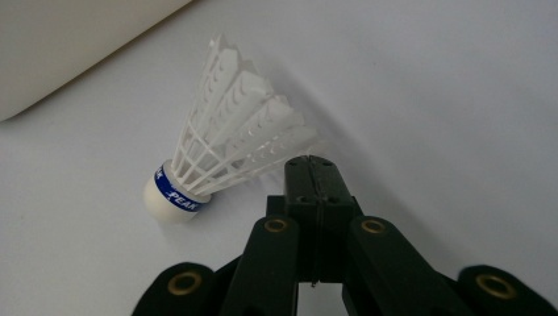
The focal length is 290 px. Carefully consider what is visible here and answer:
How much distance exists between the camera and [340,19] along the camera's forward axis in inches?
6.54

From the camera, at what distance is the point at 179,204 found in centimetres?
12.8

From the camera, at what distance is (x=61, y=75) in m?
0.174

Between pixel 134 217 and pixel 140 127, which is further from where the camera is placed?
pixel 140 127

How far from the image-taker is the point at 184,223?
13.7 centimetres

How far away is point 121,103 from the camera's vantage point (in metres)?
0.176

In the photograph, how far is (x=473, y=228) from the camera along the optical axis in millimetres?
111

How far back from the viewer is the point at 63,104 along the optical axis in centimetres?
18.7

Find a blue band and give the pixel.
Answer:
[173, 195]

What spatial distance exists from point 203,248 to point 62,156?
11.1 centimetres

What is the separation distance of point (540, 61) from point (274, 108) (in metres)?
0.133

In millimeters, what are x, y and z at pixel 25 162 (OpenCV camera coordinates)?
(-155, 3, 174)

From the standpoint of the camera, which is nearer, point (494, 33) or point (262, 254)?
point (262, 254)

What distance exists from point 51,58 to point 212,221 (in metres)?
0.135

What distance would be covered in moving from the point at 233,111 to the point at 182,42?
121 millimetres

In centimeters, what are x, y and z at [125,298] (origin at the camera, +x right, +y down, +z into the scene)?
(-6.9, 6.4, 12.9)

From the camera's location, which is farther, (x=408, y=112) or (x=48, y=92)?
(x=48, y=92)

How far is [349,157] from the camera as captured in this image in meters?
0.133
